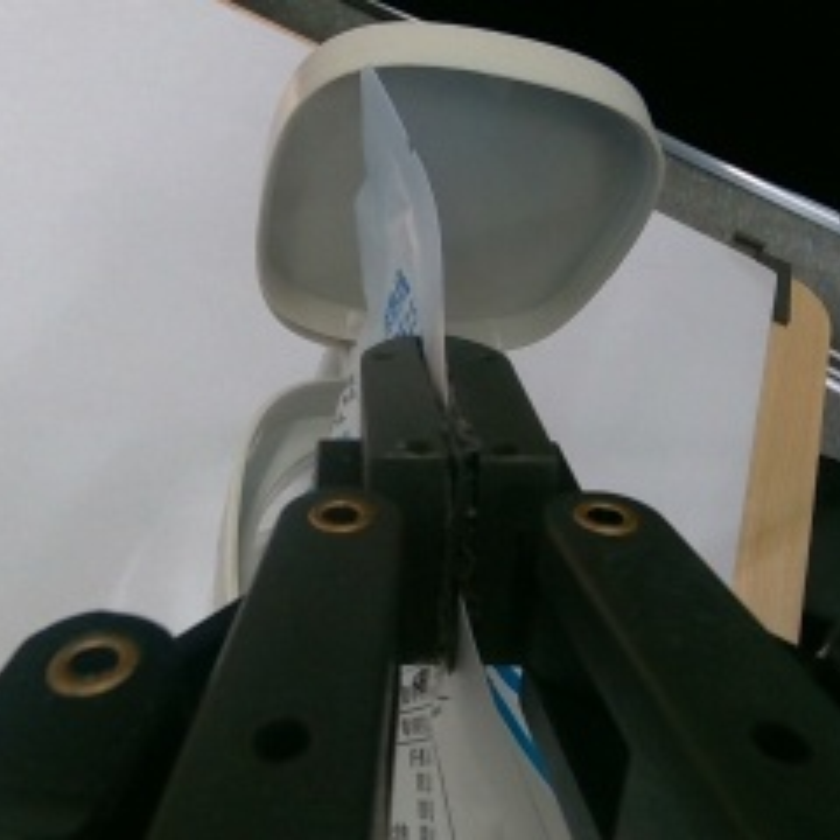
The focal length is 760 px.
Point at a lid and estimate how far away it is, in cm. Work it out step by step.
Position in the image: (523, 117)
Edges: (268, 177), (657, 193)
Size in the image = sqrt((657 - 268)^2 + (193 - 177)^2) = 389 px
Physical size: about 7.3 cm
Depth = focal length * physical size / size in the image = 760 * 7.3 / 389 = 14.3 cm
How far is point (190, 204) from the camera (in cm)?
32.5
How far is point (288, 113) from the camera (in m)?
0.13
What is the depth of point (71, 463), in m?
0.26
